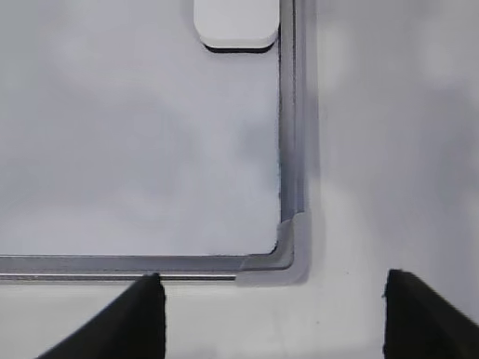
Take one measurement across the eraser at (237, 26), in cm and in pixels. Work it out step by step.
Physical size ~ 6.0 cm
Opposite edges: (194, 26), (278, 26)
Apparent size = 278 - 194 = 84 px
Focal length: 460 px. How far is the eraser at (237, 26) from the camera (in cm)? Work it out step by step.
Depth = focal length * physical size / apparent size = 460 * 6.0 / 84 = 32.9 cm
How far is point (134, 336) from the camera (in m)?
0.10
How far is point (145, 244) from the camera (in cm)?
30.9
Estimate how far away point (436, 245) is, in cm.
32.0
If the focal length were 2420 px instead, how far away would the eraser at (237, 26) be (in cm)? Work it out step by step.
Depth = focal length * physical size / apparent size = 2420 * 6.0 / 84 = 172.9 cm
